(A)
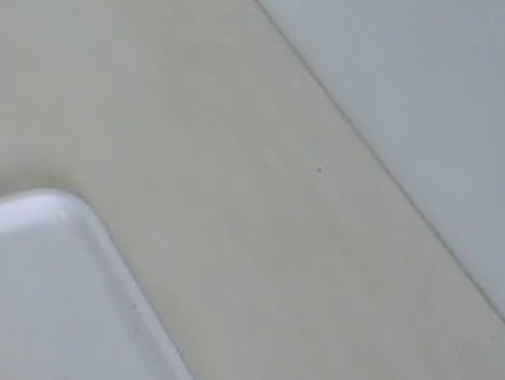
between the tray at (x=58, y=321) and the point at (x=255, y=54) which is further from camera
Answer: point at (x=255, y=54)
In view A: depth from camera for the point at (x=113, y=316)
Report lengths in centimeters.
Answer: 48.1
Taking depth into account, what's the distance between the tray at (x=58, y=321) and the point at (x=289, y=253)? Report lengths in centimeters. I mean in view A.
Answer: 14.0
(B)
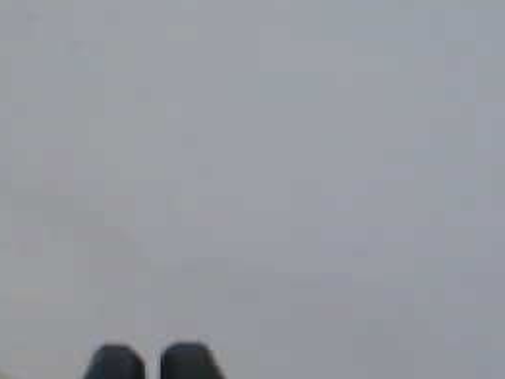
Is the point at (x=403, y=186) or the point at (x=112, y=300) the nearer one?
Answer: point at (x=403, y=186)
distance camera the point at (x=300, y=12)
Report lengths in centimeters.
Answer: 42.5
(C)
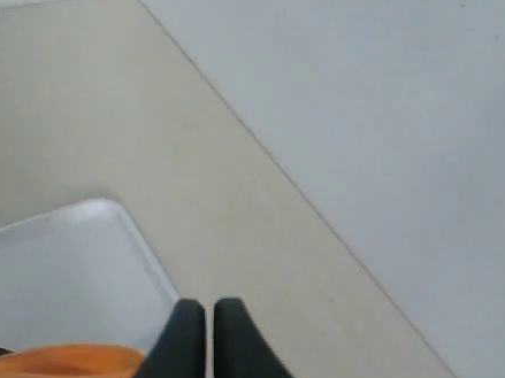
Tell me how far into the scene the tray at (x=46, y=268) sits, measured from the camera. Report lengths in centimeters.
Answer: 52.6
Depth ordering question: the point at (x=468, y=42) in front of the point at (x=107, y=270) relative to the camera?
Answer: yes
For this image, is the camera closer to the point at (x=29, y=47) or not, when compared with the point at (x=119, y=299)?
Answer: no
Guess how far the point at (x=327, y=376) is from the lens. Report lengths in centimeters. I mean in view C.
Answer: 47.8
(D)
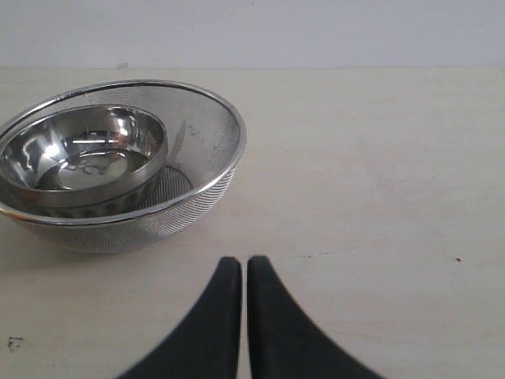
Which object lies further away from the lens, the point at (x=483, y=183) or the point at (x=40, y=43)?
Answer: point at (x=40, y=43)
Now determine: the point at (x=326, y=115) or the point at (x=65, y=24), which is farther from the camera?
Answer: point at (x=65, y=24)
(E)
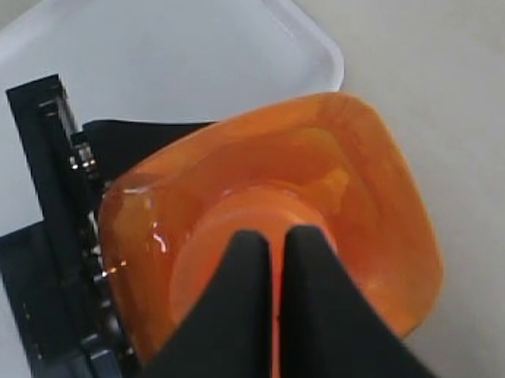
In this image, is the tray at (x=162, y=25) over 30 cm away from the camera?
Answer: yes
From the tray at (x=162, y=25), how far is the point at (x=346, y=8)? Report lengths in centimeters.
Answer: 11.3
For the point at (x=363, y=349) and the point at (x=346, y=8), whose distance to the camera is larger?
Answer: point at (x=346, y=8)
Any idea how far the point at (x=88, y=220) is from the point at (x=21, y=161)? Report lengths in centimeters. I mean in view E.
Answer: 23.0
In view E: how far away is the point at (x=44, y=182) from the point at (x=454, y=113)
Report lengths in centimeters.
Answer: 23.5
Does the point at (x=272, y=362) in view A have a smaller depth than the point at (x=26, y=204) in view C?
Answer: yes
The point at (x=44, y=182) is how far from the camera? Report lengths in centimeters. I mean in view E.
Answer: 22.2
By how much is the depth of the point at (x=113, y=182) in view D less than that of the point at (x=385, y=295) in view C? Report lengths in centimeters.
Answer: 23.4
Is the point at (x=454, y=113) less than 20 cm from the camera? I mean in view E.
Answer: no
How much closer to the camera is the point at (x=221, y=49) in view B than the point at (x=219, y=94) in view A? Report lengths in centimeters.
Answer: 17.2
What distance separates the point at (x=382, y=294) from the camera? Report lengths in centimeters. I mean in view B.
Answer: 48.3
